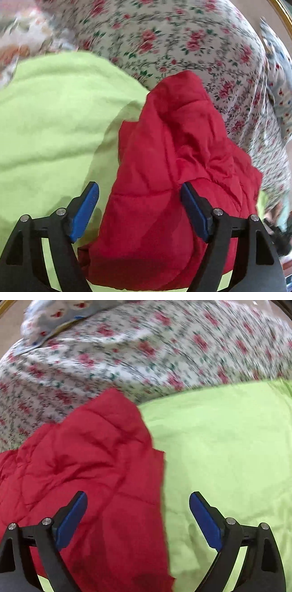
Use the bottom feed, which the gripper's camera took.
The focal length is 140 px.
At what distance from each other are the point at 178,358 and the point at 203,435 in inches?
8.06

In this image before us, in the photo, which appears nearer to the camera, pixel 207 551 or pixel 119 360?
pixel 207 551

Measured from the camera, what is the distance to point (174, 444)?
0.240 metres

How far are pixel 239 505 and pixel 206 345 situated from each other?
14.26 inches

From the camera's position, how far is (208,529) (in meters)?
0.071

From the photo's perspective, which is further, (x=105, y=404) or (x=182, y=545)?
(x=105, y=404)

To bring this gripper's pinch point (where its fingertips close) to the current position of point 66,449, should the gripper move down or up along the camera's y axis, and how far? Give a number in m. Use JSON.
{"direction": "up", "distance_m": 0.040}

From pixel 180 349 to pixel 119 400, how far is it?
0.230 metres

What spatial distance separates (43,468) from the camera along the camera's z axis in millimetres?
161

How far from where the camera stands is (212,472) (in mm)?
183

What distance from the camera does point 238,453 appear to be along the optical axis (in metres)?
0.185

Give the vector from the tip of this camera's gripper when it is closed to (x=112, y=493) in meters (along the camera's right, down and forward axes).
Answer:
(-0.031, 0.009, 0.021)

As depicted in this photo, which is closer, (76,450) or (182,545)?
(182,545)

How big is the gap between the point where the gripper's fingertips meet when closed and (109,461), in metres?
0.060

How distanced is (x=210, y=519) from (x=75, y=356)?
1.249 feet

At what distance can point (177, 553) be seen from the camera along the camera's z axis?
0.414 ft

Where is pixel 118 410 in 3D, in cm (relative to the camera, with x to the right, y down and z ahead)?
(-3.8, -5.0, 18.6)

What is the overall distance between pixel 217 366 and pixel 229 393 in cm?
8.3

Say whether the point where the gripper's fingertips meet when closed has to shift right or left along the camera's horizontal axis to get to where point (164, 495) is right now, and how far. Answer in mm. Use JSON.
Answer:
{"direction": "right", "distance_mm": 34}

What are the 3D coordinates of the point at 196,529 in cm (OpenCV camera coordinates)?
(6.3, 10.0, 14.0)

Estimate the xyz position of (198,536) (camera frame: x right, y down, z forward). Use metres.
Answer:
(0.065, 0.107, 0.132)

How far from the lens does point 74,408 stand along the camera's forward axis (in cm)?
33.1

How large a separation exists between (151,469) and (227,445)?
0.136m

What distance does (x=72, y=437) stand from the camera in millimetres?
166

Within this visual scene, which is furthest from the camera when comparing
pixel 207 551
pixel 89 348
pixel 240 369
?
pixel 240 369

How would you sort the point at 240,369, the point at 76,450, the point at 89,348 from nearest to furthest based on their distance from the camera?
the point at 76,450, the point at 89,348, the point at 240,369

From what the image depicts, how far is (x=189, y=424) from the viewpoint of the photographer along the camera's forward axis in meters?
0.258
